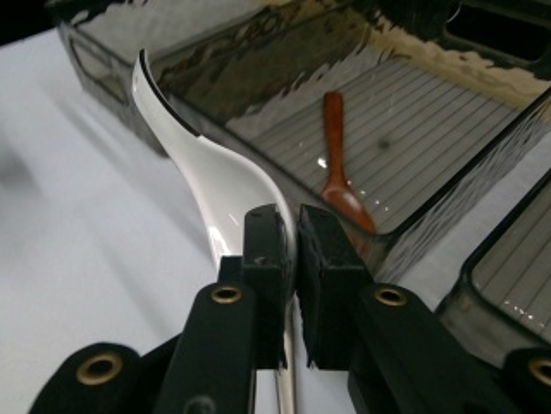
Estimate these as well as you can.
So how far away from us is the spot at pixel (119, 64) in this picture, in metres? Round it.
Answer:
0.23 m.
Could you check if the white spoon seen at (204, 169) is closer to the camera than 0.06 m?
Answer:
No.
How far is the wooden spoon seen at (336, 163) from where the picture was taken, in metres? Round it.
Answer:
0.26 m.
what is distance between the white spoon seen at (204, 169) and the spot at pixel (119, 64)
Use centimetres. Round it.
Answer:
15 cm.
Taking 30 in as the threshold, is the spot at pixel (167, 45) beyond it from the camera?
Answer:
No.
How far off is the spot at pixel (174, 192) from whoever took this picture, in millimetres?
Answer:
261 mm.
